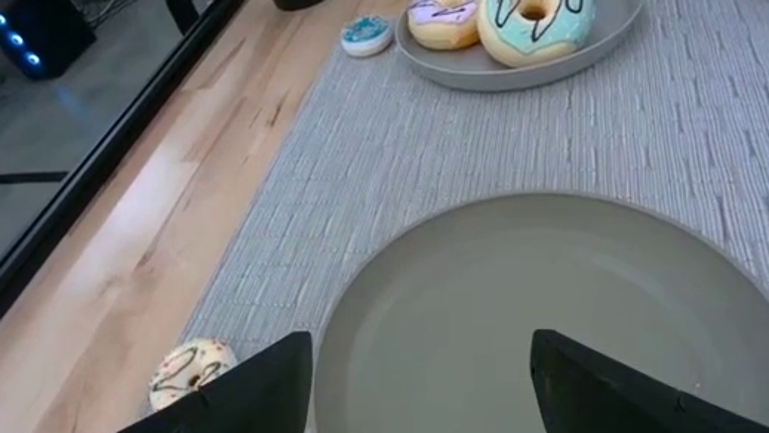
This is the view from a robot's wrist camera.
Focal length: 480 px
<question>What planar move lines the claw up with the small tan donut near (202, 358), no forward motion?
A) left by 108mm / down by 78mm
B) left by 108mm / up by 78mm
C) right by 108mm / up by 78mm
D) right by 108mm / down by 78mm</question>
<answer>A</answer>
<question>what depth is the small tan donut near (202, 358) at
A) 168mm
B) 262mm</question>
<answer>B</answer>
